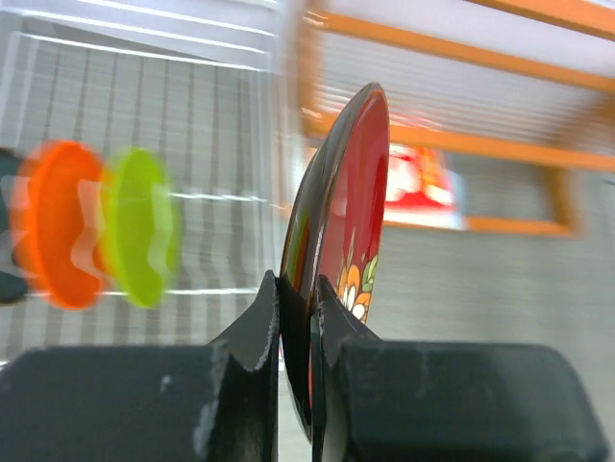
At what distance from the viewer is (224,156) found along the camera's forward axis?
18.88 inches

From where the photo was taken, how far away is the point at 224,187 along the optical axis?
1.537 feet

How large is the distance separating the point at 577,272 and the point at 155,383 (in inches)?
28.79

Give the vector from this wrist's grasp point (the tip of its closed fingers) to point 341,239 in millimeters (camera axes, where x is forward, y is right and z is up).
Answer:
(29, 19, 15)

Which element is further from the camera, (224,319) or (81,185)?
(224,319)

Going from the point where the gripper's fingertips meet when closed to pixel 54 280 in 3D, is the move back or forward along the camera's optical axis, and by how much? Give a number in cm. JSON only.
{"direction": "forward", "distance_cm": 14.5}

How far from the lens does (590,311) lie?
1.940 ft

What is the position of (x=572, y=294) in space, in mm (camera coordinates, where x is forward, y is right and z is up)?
(590, 417, -96)

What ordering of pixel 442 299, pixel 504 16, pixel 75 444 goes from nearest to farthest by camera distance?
pixel 75 444
pixel 504 16
pixel 442 299

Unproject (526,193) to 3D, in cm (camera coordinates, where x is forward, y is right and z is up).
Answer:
(61.9, 36.0, 6.5)

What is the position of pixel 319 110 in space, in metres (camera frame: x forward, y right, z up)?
(0.338, 0.010, 0.110)

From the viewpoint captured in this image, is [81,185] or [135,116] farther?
[135,116]

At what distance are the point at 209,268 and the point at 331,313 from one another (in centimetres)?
35.9

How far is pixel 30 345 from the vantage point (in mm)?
364

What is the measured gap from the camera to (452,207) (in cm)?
51.8

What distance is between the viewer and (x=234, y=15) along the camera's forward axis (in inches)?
17.22

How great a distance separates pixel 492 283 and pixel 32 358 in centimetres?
59.8

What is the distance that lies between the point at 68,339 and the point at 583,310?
70.8cm

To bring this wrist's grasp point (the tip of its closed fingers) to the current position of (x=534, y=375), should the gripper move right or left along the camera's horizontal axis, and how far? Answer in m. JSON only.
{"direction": "right", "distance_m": 0.023}

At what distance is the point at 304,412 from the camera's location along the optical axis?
4.43 inches

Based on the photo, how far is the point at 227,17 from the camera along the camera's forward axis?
0.44 metres

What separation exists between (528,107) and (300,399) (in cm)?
61.1

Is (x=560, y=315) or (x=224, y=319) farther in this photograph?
(x=560, y=315)

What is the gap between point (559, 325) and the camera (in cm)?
56.5

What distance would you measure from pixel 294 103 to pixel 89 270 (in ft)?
0.82

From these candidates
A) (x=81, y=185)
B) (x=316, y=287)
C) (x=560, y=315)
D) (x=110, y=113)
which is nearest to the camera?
(x=316, y=287)

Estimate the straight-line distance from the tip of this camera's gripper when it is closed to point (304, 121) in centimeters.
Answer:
22.6
